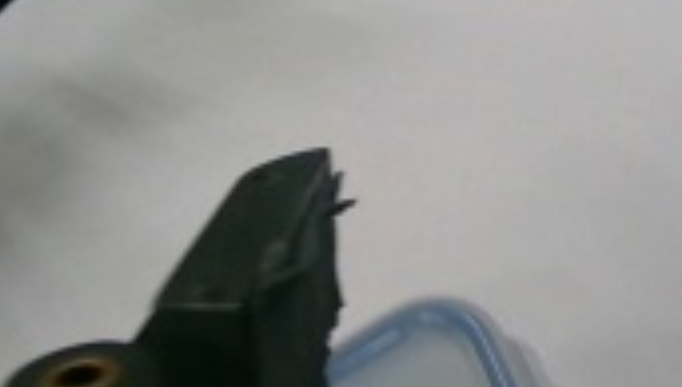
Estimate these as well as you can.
[INFO] depth gap the surface at (x=468, y=105) vs the surface at (x=201, y=381): 8.2 inches
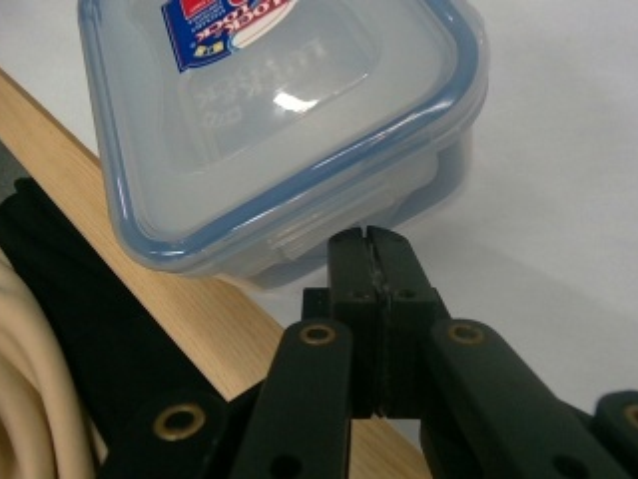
[INFO] depth gap the surface at (x=192, y=282) vs the surface at (x=545, y=94): 1.5 inches
